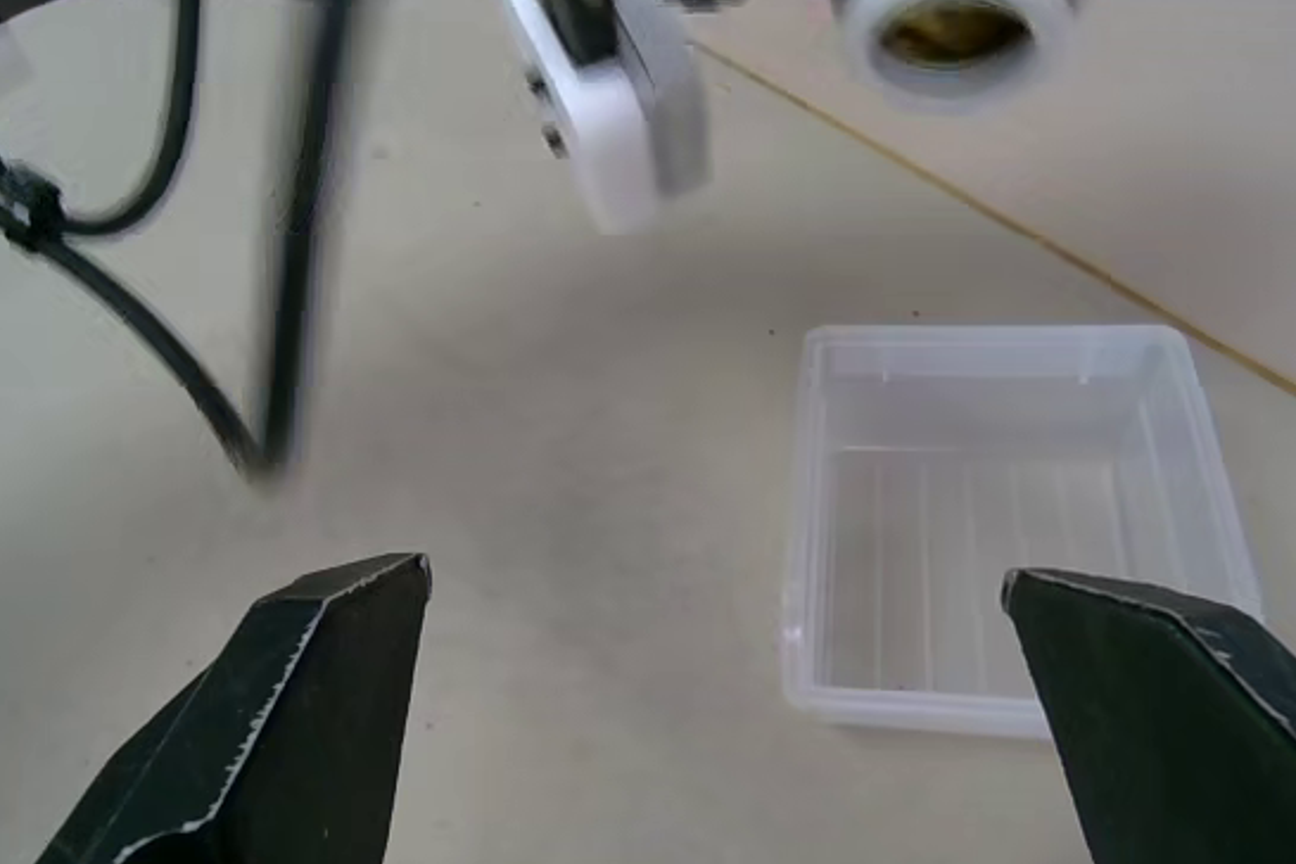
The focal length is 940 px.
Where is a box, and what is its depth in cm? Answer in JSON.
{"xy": [1014, 525], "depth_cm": 25.8}
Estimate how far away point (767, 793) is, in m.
0.222
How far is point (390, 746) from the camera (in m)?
0.089
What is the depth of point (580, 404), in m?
0.306
